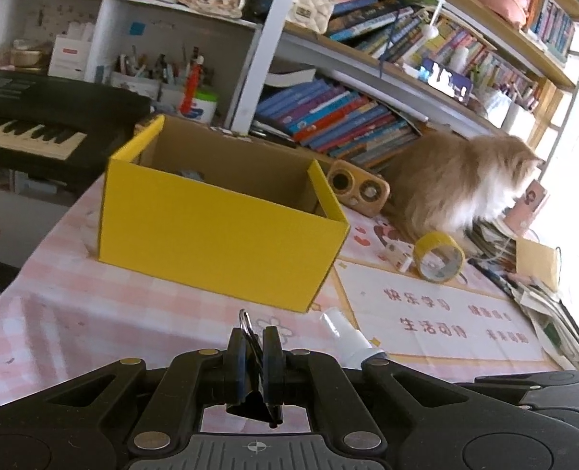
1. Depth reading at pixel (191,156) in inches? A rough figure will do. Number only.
20
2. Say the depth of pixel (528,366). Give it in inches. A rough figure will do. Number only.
19
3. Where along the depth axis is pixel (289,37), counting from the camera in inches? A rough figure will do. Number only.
32
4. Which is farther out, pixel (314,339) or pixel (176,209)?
pixel (314,339)
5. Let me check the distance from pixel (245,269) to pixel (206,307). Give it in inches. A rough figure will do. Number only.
2
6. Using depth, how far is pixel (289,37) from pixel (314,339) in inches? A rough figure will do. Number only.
30
